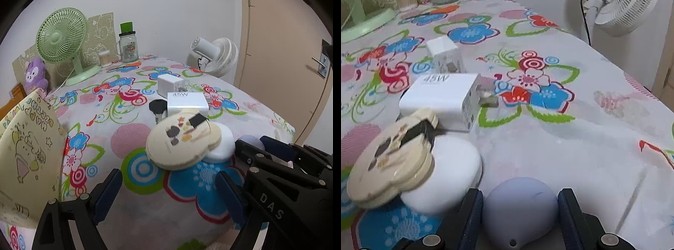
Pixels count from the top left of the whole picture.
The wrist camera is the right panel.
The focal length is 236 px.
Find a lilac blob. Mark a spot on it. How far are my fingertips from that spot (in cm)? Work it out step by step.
Where the fingertips would meet: at (521, 201), depth ~ 12.9 cm
Lilac blob: at (520, 215), depth ~ 10.8 cm
Ahead = object depth - fingertip depth = 10.8 - 12.9 = -2.1 cm
Right of the fingertips ~ -0.1 cm
Down from the fingertips ~ 0.1 cm
Distance = sqrt(ahead**2 + right**2 + down**2) = sqrt((-2.1)**2 + (-0.1)**2 + 0.1**2) = 2.1 cm
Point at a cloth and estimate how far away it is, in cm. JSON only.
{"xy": [598, 150], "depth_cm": 14.6}
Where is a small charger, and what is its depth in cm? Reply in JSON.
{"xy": [445, 56], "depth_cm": 19.1}
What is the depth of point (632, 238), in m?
0.11
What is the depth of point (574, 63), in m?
0.23
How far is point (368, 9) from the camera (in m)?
0.50
